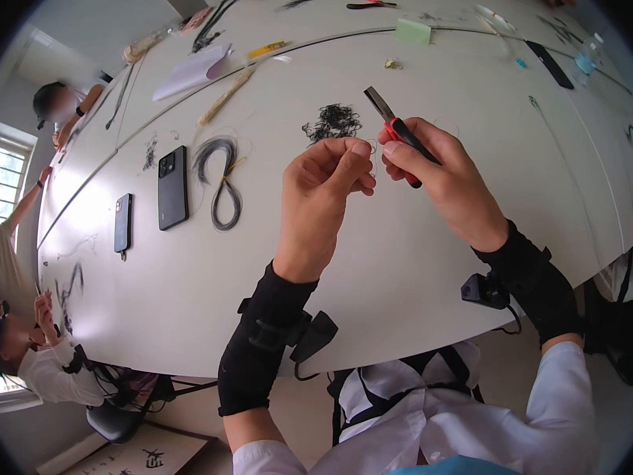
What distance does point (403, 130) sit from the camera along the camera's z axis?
188mm

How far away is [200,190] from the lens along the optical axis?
15.40 inches

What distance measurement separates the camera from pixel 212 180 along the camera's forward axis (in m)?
0.39

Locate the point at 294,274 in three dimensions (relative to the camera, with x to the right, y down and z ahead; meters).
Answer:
(-0.019, 0.032, 0.207)

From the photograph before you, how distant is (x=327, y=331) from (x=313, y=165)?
169 mm

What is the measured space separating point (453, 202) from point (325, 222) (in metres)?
0.10

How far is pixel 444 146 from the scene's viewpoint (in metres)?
0.18

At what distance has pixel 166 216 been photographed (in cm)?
39.0

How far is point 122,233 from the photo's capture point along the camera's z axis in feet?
1.37

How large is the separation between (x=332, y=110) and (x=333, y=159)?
184 millimetres

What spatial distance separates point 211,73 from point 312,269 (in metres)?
0.50

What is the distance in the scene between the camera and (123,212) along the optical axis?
426 millimetres

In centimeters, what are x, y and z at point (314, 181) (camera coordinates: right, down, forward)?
(-0.2, -4.9, 21.2)

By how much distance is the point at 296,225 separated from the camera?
0.20m

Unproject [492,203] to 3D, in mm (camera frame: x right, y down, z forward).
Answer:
(152, -31, 167)

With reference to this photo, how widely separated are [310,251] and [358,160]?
0.09 m

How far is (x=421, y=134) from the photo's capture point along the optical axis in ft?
0.65
